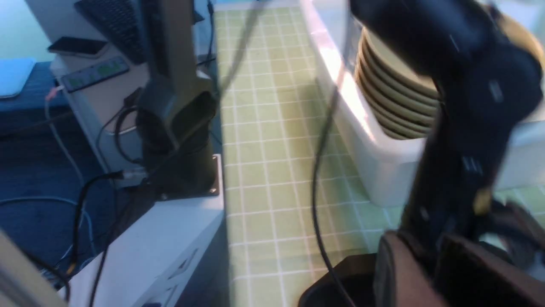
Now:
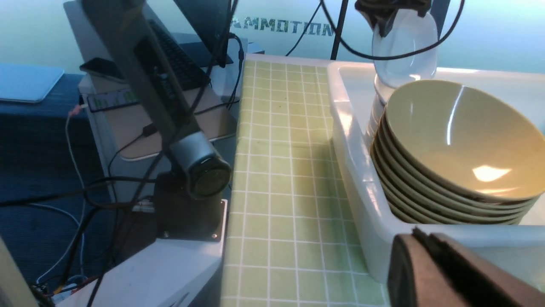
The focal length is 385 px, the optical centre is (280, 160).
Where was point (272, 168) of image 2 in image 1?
[260, 116]
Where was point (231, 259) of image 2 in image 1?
[233, 208]
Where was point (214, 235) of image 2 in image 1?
[212, 190]
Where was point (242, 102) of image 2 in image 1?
[219, 56]
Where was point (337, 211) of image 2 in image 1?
[331, 147]
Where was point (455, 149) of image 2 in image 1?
hidden
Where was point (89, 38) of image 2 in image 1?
[50, 16]
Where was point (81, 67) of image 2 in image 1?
[49, 49]
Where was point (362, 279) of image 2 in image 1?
[365, 206]
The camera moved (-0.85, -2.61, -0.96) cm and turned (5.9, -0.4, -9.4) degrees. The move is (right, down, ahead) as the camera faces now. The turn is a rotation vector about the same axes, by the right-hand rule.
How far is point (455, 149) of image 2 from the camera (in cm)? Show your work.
In image 1: hidden, so can't triangulate
Estimated depth ≈ 56.2 cm
